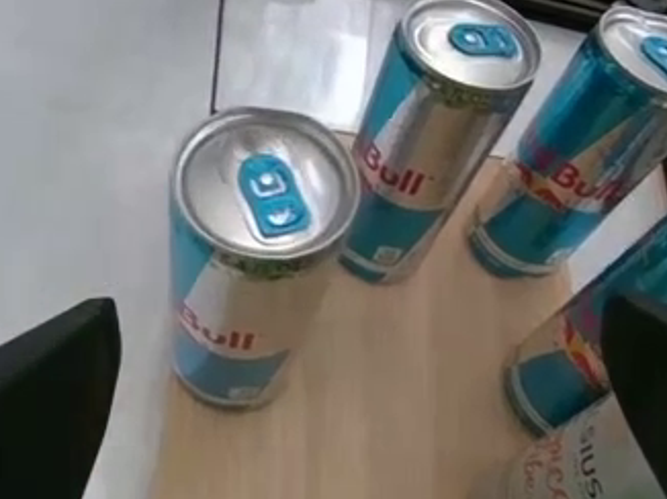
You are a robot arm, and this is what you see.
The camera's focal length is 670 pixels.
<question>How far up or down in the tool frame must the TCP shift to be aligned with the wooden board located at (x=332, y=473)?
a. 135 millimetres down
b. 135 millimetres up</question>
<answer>a. 135 millimetres down</answer>
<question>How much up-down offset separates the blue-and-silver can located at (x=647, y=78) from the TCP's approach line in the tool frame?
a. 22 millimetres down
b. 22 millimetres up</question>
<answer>b. 22 millimetres up</answer>
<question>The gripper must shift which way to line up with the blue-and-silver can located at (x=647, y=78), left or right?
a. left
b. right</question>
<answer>b. right</answer>
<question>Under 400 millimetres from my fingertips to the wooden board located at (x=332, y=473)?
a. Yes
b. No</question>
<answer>a. Yes</answer>
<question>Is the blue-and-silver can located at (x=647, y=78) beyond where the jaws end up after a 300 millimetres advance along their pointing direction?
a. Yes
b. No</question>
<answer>b. No</answer>
